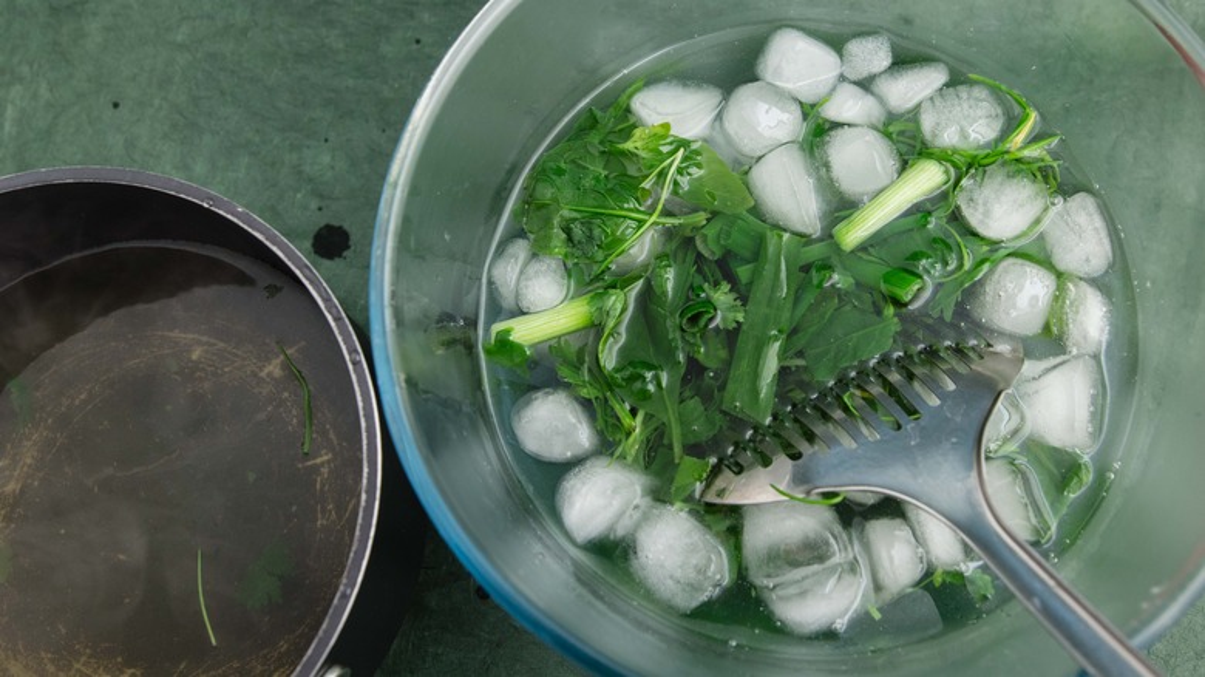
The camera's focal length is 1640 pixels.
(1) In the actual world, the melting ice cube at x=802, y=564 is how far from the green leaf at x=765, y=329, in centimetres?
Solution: 7.5 cm.
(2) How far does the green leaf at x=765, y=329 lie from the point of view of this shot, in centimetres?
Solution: 51.7 cm.
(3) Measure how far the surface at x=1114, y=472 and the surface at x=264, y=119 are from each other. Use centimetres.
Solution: 33.8 cm.
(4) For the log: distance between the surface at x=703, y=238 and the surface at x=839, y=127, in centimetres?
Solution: 6.4 cm.
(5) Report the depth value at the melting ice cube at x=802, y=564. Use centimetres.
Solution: 51.9 cm.
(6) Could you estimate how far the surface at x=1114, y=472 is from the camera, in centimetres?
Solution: 54.6 cm.
